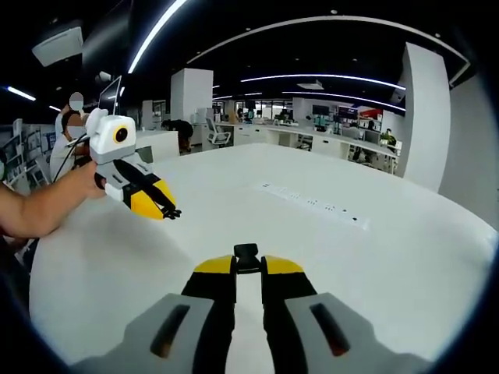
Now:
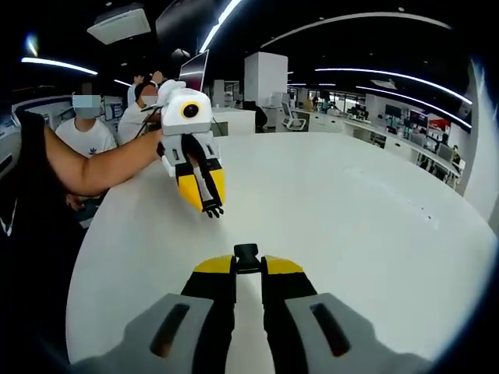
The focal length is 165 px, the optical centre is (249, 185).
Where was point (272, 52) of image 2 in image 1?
[198, 67]
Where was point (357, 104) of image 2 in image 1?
[284, 108]
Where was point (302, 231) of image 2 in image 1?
[181, 270]
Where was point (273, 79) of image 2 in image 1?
[198, 94]
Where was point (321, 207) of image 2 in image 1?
[207, 239]
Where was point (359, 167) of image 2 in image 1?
[266, 179]
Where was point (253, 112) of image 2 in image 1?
[176, 133]
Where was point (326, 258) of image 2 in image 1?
hidden
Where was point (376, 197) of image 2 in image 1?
[280, 212]
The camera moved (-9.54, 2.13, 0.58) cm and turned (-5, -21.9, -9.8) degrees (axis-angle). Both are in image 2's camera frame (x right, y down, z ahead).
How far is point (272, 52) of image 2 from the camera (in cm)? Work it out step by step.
Same point in image 1: (198, 67)
Lens distortion: too large to triangulate
Depth ≈ 360.4 cm
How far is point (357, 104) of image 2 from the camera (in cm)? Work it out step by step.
Same point in image 1: (284, 108)
Lens distortion: too large to triangulate
Depth ≈ 356.1 cm
